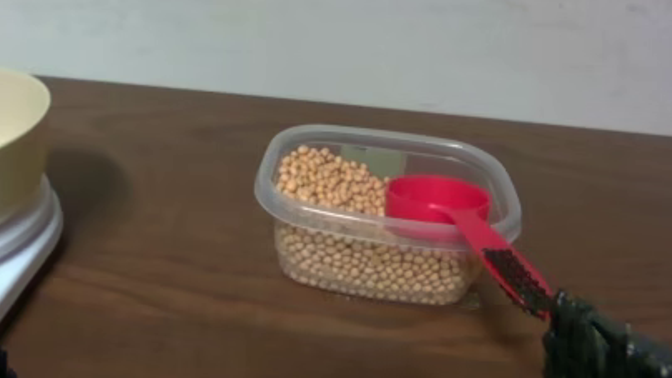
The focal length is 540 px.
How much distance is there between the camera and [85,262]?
34.9cm

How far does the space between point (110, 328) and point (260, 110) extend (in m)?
0.329

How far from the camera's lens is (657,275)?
0.415 m

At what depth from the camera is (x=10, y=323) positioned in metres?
0.295

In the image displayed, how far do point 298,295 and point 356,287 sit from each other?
3.8 centimetres

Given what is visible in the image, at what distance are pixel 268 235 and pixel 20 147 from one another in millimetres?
182

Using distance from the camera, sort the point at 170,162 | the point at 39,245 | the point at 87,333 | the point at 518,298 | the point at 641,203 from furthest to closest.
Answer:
the point at 641,203 > the point at 170,162 > the point at 39,245 > the point at 87,333 > the point at 518,298

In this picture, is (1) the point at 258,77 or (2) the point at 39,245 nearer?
(2) the point at 39,245

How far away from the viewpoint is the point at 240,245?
384mm

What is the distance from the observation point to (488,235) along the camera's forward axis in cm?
29.4

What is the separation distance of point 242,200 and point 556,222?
0.253 meters

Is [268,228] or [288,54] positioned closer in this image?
[268,228]

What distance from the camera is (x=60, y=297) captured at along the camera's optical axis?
318 mm

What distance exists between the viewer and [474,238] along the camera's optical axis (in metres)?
0.293

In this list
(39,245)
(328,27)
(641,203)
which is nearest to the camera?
(39,245)

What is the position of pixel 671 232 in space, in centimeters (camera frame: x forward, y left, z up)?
(46.8, -26.3, -3.4)

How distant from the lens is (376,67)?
59.4 cm

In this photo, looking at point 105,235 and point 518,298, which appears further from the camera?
point 105,235

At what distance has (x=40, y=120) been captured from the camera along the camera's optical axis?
299 mm

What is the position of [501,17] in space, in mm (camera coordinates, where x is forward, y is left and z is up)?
(564, -164, 172)

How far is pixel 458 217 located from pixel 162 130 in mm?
324

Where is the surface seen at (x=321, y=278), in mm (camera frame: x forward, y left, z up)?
(347, 10, -57)

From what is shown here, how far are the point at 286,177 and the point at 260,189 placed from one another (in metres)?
0.031
